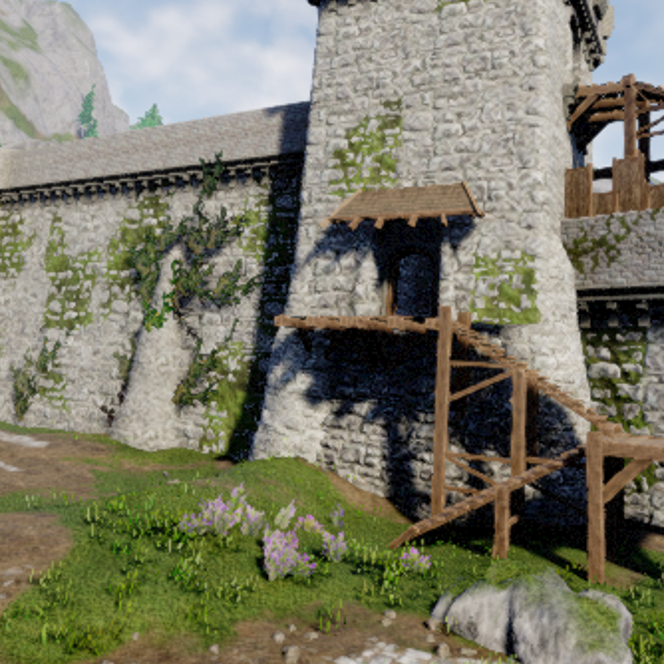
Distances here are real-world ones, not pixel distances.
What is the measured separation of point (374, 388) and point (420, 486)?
3810mm

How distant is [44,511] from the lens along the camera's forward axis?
630 inches

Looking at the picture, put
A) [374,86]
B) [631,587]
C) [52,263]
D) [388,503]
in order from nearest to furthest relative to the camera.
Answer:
[631,587]
[388,503]
[374,86]
[52,263]

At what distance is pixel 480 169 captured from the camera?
21.4 metres

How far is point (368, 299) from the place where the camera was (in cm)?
2327

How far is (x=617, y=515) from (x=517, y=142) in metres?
11.9

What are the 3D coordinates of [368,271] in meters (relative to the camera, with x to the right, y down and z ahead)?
(1.42, -2.32, 23.23)

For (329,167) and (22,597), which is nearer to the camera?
(22,597)

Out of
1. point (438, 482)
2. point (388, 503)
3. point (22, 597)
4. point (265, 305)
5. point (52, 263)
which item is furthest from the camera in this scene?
point (52, 263)

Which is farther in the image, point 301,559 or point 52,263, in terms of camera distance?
point 52,263

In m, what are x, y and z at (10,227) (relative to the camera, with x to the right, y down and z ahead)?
(-19.58, -6.68, 40.15)

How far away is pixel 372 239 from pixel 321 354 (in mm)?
4720

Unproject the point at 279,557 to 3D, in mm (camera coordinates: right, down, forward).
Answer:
(-1015, 4558, 14276)

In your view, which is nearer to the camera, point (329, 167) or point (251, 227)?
point (329, 167)

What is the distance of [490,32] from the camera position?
21.6 m

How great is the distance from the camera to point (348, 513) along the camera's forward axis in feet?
67.7

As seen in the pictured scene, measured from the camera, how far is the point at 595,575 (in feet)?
46.9

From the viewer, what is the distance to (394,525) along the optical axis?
20.0m

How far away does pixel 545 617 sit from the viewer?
11.6m

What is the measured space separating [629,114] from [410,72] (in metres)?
8.31

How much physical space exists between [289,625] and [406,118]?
17336 millimetres

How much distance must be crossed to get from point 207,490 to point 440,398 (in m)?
7.03

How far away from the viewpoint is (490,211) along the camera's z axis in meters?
21.1
